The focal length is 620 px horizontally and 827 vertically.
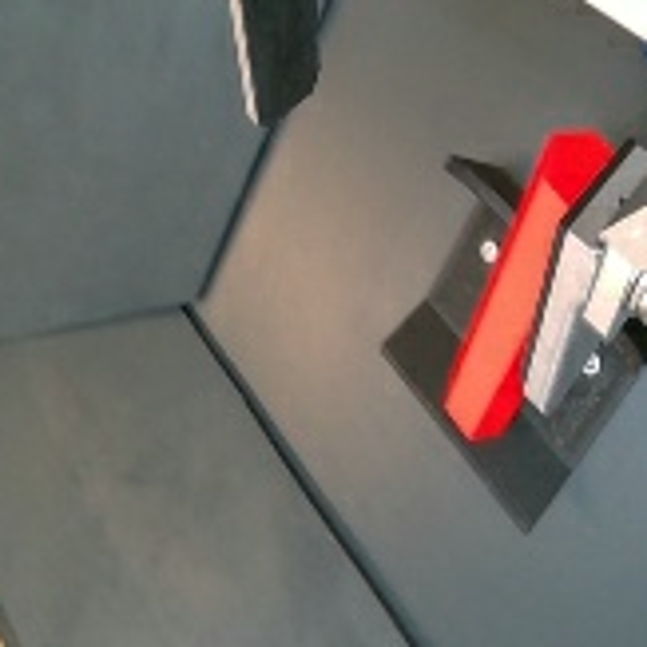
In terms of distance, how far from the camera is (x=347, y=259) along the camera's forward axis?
1.422ft

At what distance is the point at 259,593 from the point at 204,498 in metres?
0.068

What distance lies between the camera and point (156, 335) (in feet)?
1.703

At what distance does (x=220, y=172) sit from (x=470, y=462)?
0.245 meters

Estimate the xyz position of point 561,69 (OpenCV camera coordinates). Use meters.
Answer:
(0.135, -0.108, 0.342)

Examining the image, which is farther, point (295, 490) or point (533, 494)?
point (295, 490)

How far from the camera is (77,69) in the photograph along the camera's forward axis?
0.438 meters

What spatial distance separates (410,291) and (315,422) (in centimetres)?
10.9

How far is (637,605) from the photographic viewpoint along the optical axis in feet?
1.111

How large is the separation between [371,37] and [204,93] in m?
0.122

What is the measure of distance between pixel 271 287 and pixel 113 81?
0.154 meters

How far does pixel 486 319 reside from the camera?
0.297 meters

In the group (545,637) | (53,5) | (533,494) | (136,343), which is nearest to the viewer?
(533,494)

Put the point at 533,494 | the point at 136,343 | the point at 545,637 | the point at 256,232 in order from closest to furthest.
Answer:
1. the point at 533,494
2. the point at 545,637
3. the point at 256,232
4. the point at 136,343

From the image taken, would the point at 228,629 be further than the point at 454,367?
Yes

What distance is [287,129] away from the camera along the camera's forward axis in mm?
454

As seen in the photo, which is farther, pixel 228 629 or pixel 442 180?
pixel 228 629

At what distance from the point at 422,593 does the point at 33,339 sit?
34.7 centimetres

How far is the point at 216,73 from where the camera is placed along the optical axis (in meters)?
0.440

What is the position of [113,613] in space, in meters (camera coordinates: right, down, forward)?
(-0.145, 0.151, 0.439)

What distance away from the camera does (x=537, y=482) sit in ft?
1.135

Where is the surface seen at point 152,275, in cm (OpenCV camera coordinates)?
(-13.4, -2.8, 50.4)

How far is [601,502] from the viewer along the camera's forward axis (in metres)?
0.346
